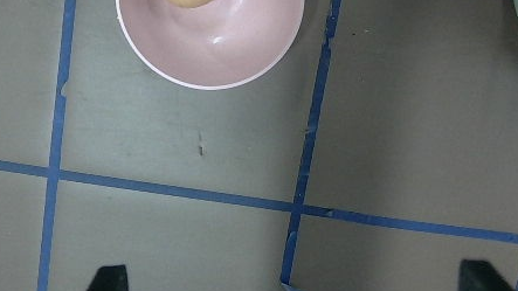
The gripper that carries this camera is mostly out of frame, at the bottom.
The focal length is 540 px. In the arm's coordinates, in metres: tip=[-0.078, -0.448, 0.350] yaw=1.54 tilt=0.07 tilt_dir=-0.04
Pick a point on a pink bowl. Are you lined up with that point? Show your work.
Pink bowl: at (216, 46)
Going straight down, the gripper lands at: (261, 77)
Offset right in the picture ≈ -0.040 m
Offset up in the picture ≈ 0.032 m
Picture right, in the arm's axes = (cos(yaw), sin(yaw)) = (cos(1.54), sin(1.54)) = (0.031, 1.000)
Picture up, in the arm's axes = (-sin(yaw), cos(yaw)) = (-1.000, 0.031)
Move = offset right × picture right + offset up × picture up = -0.040 × (0.031, 1.000) + 0.032 × (-1.000, 0.031) = (-0.033, -0.039) m
New position = tip + move = (-0.078, -0.448) + (-0.033, -0.039) = (-0.111, -0.487) m
Distance to move = √((-0.033)² + (-0.039)²) = 0.051 m
Lined up (within 0.02 m)? 0.051 ≥ 0.02, so no
